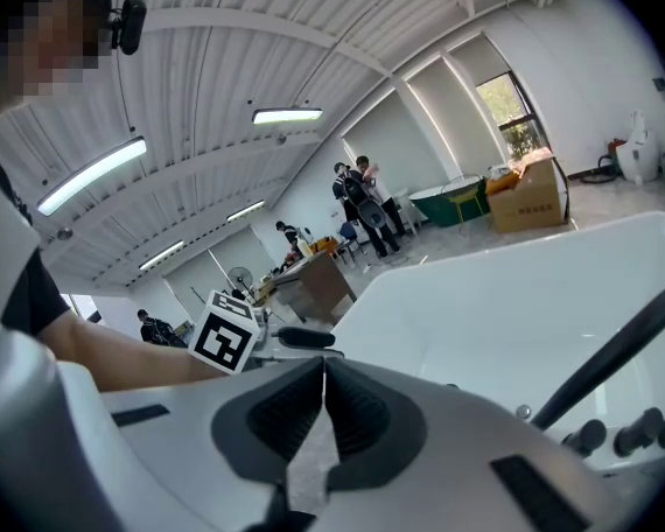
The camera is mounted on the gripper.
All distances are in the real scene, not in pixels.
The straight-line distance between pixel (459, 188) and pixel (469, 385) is 2.51 meters.
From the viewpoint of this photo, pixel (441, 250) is 2.07 meters away.
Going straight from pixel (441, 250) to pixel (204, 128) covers 3.42 meters.
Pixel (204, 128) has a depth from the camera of 1.61 meters.
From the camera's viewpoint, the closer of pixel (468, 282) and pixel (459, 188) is pixel (468, 282).
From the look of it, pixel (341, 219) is 4.64 meters from the camera.
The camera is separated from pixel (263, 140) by 2.52 meters.
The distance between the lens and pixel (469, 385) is 0.59 meters.
